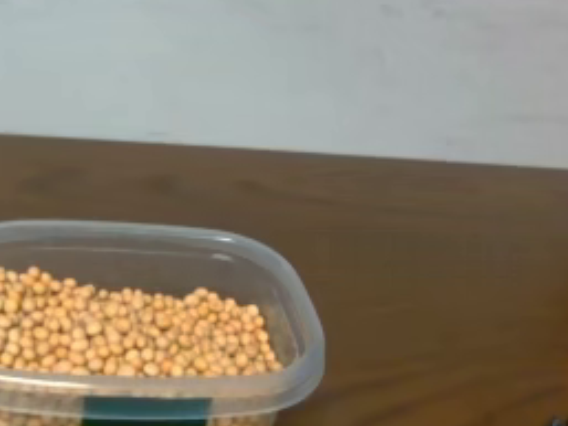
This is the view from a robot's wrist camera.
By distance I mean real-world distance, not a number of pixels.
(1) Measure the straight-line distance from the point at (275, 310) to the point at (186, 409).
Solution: approximately 8.5 centimetres
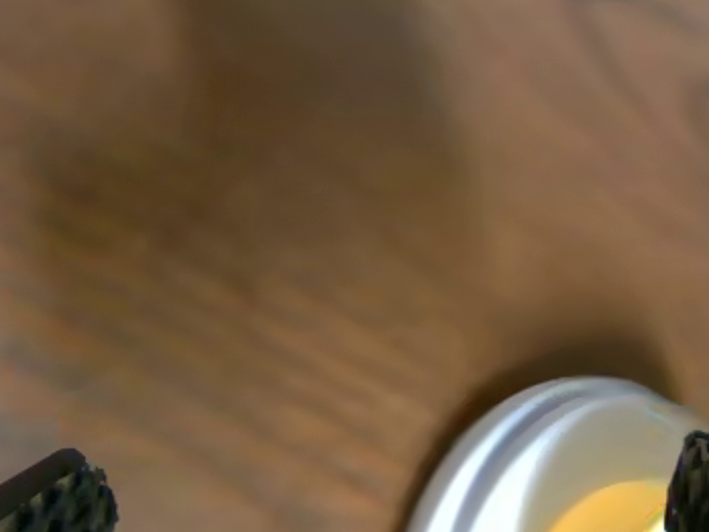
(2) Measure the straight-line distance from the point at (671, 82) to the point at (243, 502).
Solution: approximately 26.9 centimetres
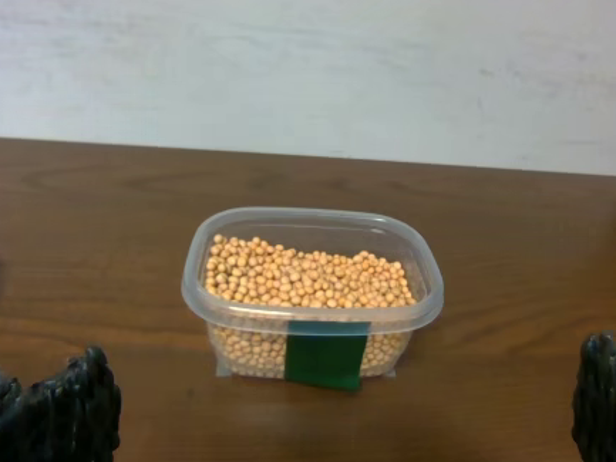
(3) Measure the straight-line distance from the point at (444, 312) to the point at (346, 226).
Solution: approximately 11.0 centimetres
